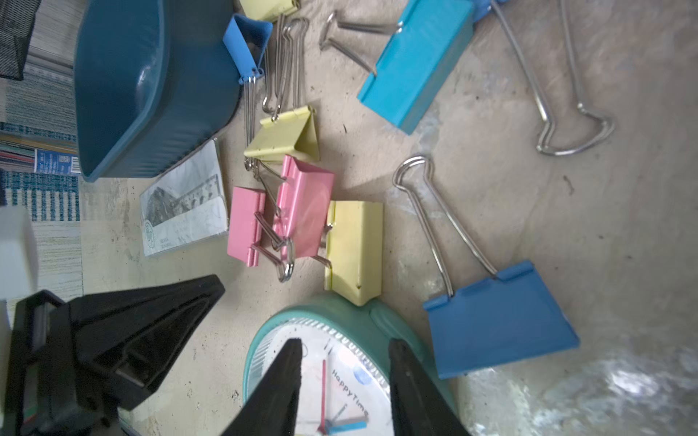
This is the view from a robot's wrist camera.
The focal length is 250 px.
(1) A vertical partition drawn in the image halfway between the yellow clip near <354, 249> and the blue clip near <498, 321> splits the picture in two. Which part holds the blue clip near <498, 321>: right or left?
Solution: Right
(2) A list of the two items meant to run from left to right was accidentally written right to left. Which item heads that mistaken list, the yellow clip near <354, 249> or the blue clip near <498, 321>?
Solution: The blue clip
